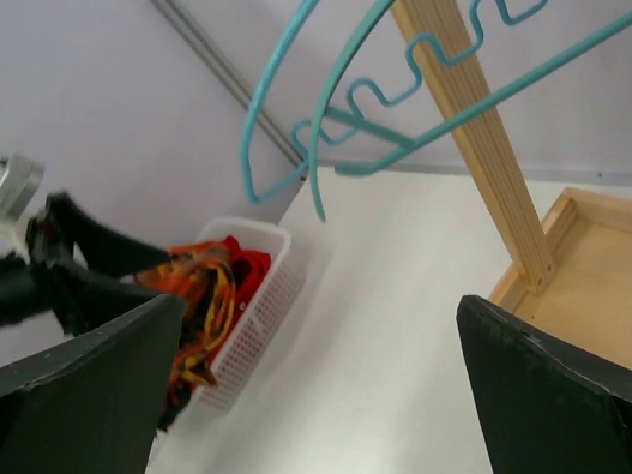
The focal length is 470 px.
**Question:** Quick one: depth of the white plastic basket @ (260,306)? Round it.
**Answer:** Approximately 75 centimetres.

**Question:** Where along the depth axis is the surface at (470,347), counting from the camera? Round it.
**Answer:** Approximately 14 centimetres.

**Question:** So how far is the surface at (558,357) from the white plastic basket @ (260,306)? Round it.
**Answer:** Approximately 67 centimetres.

